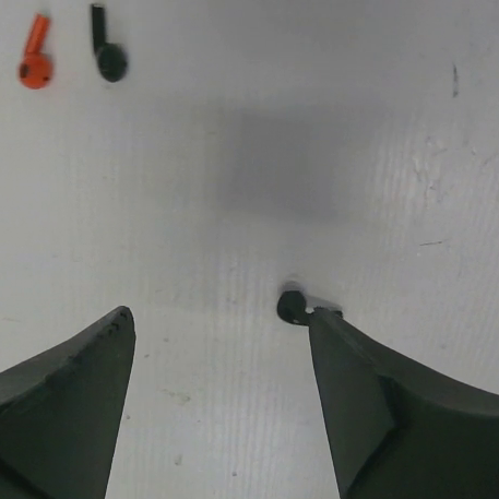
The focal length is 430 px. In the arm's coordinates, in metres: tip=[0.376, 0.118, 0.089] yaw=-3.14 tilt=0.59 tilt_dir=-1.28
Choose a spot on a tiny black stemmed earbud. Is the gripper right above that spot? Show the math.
Tiny black stemmed earbud: at (111, 60)
Spot straight below the gripper: (248, 259)
Offset right in the image ≈ -0.061 m
Offset up in the image ≈ 0.090 m
Image right, in the arm's axes = (cos(yaw), sin(yaw)) = (cos(-3.14), sin(-3.14)) = (-1.000, -0.002)
Image up, in the arm's axes = (-sin(yaw), cos(yaw)) = (0.002, -1.000)
Move = offset right × image right + offset up × image up = -0.061 × (-1.000, -0.002) + 0.090 × (0.002, -1.000) = (0.061, -0.090) m
New position = tip + move = (0.376, 0.118) + (0.061, -0.090) = (0.437, 0.028) m
Length of the move = √(0.061² + (-0.090)²) = 0.109 m
Lined up (within 0.02 m)? 0.109 ≥ 0.02, so no
